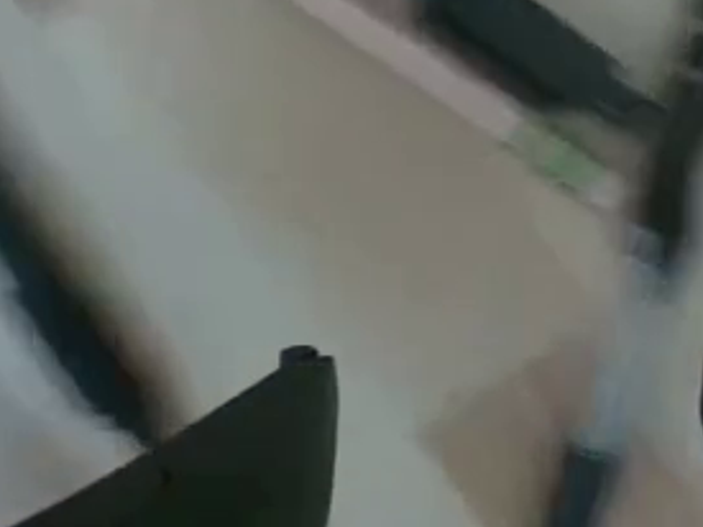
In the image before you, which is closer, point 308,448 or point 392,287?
point 308,448

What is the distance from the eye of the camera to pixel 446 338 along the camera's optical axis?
0.15m

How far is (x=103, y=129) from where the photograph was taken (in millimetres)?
154

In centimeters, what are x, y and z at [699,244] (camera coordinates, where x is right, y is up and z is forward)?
(6.1, 0.3, 14.0)

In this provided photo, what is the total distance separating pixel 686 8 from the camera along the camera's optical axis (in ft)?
0.42

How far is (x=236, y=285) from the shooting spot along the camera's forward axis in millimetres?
158

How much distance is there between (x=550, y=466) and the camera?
15.7 cm

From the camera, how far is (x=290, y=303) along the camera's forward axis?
0.516 feet

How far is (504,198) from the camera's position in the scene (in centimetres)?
14.4

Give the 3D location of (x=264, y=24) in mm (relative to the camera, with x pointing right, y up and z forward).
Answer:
(-14, 41, 143)

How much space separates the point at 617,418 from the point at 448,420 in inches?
1.25

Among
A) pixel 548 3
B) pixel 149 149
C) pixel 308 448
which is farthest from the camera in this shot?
pixel 149 149

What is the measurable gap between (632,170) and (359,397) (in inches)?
2.60

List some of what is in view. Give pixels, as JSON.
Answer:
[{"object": "clear-barrelled pen", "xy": [640, 326]}]

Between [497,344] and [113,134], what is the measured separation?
0.259 ft

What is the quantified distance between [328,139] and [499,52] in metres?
0.03

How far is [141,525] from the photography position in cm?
6.4

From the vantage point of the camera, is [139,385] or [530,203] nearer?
[530,203]
